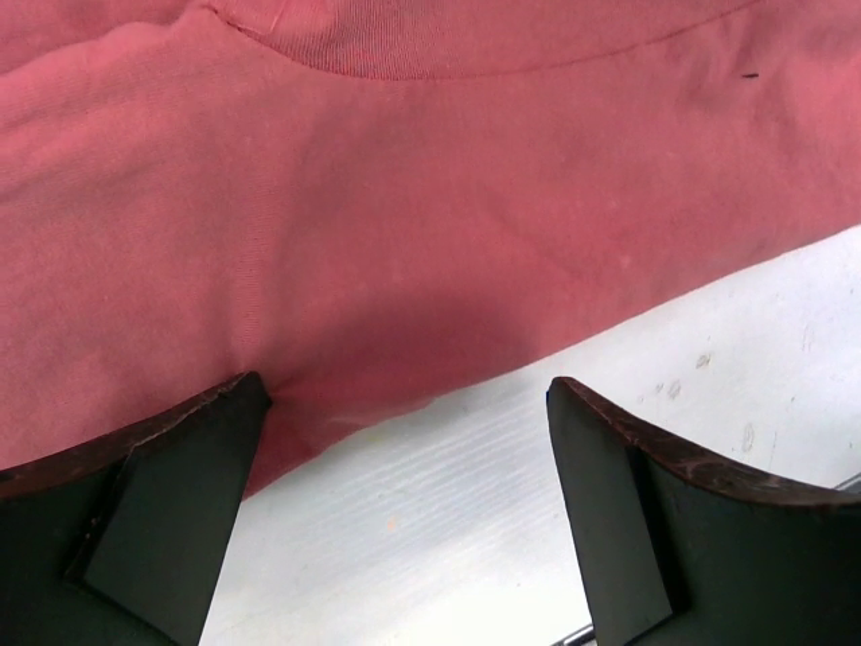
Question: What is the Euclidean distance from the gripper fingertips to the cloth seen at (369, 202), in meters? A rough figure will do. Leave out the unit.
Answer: 0.05

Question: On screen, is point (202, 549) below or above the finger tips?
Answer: below

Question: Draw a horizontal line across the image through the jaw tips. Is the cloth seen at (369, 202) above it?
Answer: yes

